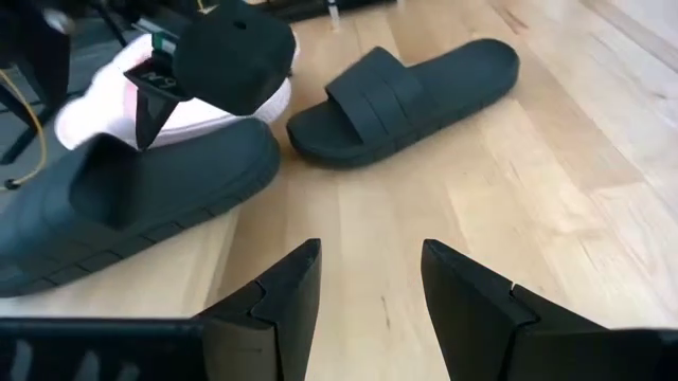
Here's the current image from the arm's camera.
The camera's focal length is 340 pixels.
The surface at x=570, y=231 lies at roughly 24.4 cm from the camera.
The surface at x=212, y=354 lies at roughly 3.5 cm from the camera.
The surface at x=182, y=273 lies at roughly 23.7 cm from the camera.
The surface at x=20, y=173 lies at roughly 200.8 cm from the camera.
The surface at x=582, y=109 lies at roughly 31.6 cm from the camera.
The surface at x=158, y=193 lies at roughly 25.8 cm from the camera.
